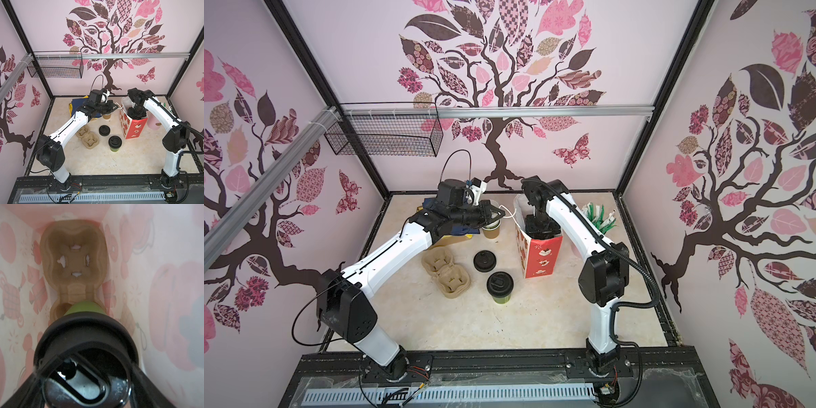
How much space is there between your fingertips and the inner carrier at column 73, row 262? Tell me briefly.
Looks like 16.0 centimeters.
